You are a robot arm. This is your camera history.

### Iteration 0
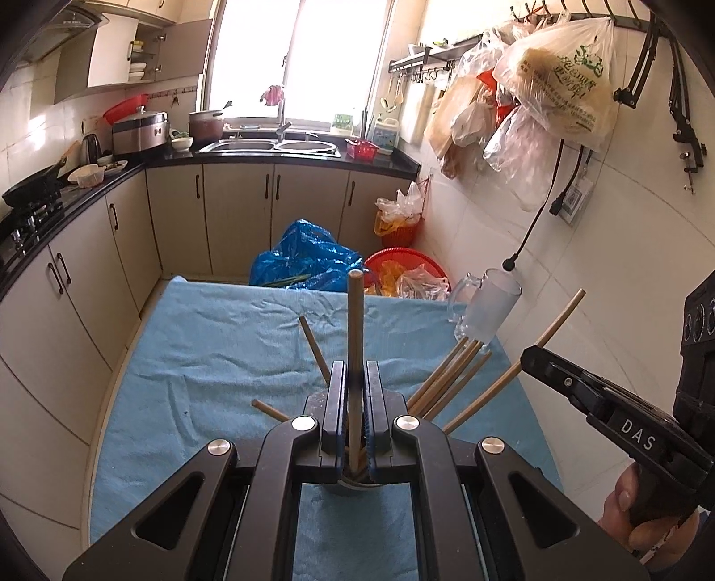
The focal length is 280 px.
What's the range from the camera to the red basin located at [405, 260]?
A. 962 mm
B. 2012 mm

A. 962 mm

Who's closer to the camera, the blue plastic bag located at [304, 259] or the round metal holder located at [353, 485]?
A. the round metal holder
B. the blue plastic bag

A. the round metal holder

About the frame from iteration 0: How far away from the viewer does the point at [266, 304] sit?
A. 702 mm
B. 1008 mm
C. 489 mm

C. 489 mm


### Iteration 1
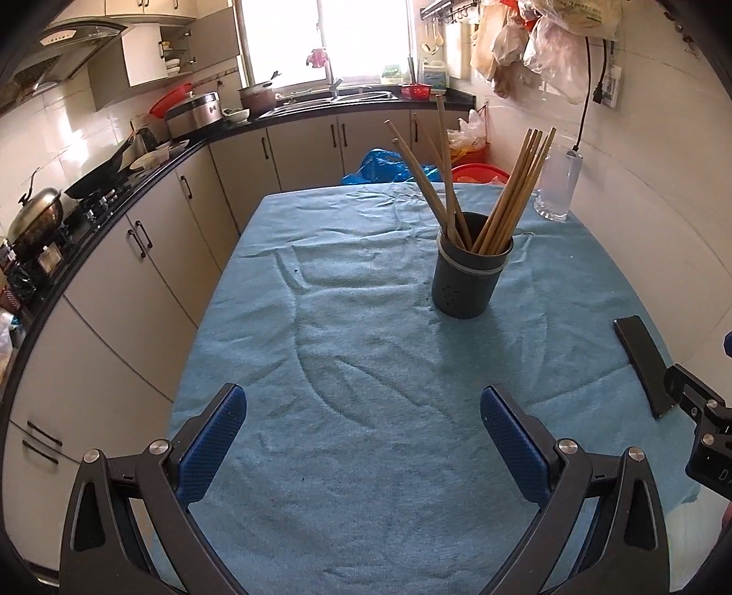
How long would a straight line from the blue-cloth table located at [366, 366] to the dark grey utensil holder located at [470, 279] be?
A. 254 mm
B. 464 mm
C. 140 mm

C. 140 mm

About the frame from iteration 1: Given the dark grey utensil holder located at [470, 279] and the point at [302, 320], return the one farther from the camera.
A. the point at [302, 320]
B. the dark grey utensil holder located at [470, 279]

A. the point at [302, 320]

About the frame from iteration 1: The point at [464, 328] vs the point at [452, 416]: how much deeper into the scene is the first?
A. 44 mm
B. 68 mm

B. 68 mm

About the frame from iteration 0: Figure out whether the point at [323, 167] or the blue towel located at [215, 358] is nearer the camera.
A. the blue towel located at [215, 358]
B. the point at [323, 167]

A. the blue towel located at [215, 358]

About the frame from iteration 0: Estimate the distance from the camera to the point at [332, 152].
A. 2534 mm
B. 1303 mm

B. 1303 mm

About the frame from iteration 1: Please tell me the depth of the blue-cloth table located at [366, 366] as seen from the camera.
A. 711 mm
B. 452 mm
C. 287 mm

C. 287 mm

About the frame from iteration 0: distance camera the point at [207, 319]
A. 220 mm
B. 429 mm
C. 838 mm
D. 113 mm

B. 429 mm

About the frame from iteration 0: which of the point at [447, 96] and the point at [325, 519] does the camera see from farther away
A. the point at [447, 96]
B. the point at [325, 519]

A. the point at [447, 96]

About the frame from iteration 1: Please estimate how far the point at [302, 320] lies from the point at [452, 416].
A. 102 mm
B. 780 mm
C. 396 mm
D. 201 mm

D. 201 mm

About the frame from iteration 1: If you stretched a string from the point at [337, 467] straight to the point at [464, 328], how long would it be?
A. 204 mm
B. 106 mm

A. 204 mm

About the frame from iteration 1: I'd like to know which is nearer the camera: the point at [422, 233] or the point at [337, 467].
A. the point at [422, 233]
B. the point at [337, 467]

B. the point at [337, 467]

